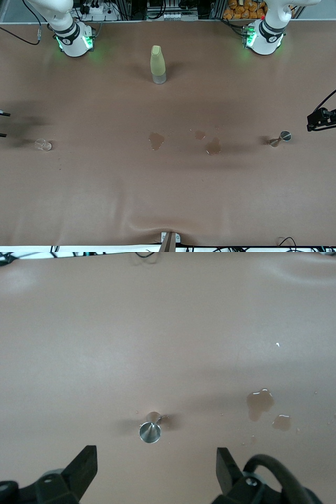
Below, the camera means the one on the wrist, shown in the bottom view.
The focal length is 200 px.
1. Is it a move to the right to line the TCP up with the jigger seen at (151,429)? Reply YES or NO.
NO
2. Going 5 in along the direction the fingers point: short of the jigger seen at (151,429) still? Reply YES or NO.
YES
